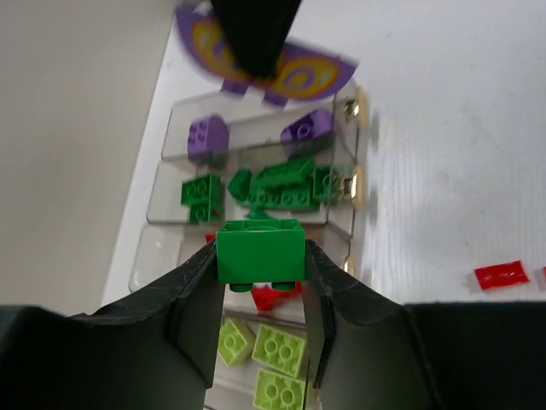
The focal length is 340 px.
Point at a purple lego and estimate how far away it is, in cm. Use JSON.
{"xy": [209, 132], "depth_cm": 40.6}
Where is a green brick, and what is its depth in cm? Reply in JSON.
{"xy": [279, 349], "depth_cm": 29.7}
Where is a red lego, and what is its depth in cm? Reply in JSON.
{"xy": [503, 275], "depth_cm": 24.0}
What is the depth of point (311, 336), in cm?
10.0
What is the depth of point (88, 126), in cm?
46.4
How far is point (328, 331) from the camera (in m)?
0.070
